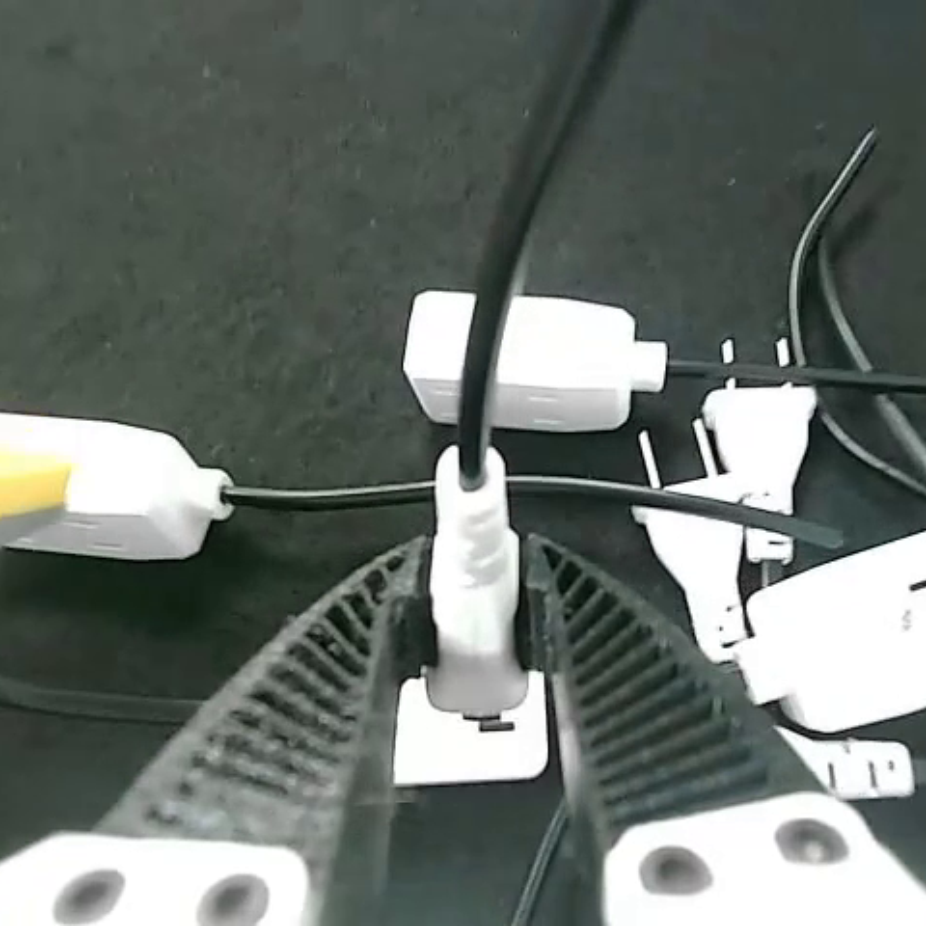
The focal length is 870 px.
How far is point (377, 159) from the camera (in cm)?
25.4
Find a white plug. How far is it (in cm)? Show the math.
Location: (139, 500)
Edge pixels: (84, 554), (95, 421)
Size in the image = √((95 - 84)² + (554 - 421)²) = 133 px
Physical size ≈ 2.9 cm
Depth = focal length · physical size / size in the image = 870 · 2.9 / 133 = 19.0 cm
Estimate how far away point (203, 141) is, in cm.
26.4
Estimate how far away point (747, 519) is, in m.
0.18
